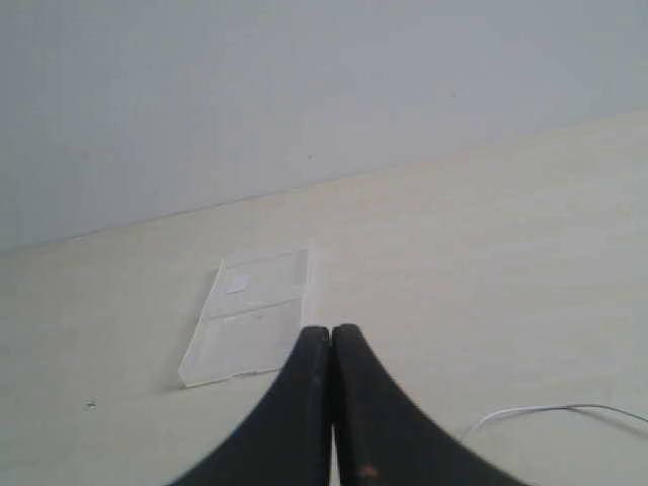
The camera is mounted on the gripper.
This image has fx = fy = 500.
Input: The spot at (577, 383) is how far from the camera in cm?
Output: Its depth is about 33.4 cm.
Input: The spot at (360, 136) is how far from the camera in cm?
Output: Its depth is about 69.7 cm.
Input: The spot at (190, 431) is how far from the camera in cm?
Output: Its depth is about 38.2 cm.
